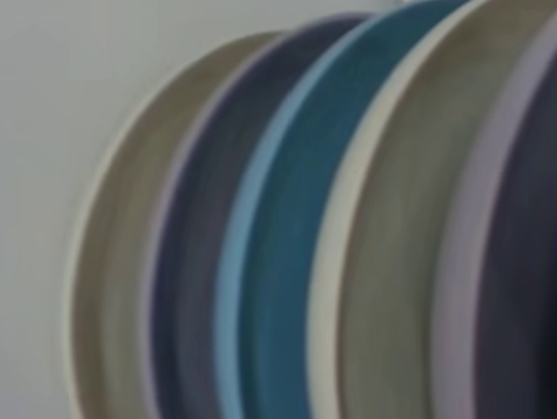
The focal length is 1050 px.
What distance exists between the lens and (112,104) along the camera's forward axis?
1.188 feet

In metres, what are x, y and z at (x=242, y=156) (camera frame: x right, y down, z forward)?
(-0.011, -0.016, 0.316)

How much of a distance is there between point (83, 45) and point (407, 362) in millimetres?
161

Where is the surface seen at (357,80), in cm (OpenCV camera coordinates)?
(2.2, -3.7, 30.1)

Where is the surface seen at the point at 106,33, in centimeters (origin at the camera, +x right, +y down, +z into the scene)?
(-5.8, -5.9, 36.2)

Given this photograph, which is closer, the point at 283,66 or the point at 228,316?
the point at 228,316

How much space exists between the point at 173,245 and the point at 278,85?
0.06 m

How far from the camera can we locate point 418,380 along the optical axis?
10.62 inches

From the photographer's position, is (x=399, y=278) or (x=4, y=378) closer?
(x=399, y=278)

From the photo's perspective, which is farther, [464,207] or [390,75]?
[390,75]

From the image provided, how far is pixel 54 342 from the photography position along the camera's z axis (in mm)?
340

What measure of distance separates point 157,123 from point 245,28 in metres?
0.08

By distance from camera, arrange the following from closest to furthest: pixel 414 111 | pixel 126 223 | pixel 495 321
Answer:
pixel 495 321 < pixel 414 111 < pixel 126 223

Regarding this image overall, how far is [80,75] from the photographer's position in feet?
1.16

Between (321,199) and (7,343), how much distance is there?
0.369 feet

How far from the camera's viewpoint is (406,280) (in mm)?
269

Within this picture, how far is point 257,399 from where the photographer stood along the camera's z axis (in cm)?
27.3

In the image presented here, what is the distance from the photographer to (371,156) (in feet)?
0.86

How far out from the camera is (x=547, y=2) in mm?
298

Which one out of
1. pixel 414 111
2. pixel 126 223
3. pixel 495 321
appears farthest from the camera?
pixel 126 223

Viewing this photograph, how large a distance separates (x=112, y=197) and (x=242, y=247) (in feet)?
0.26

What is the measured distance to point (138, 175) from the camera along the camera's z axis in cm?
34.3

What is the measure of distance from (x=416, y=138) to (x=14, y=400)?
0.497 feet
